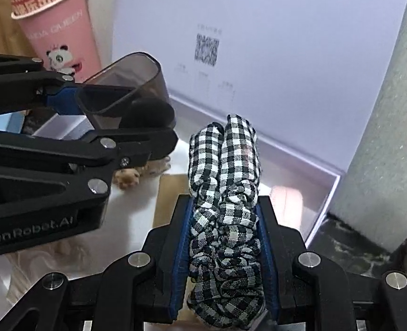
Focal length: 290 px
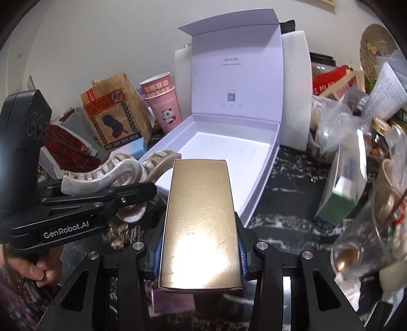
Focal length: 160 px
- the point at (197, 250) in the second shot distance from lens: 79 millimeters
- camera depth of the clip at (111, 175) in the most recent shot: 119 millimeters
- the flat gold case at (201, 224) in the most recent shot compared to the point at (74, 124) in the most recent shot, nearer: the flat gold case at (201, 224) in the most recent shot
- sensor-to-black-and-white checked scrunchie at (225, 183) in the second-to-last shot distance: 116 millimeters
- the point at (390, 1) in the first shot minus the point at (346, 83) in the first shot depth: -35 millimeters
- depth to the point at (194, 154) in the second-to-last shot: 131 millimeters
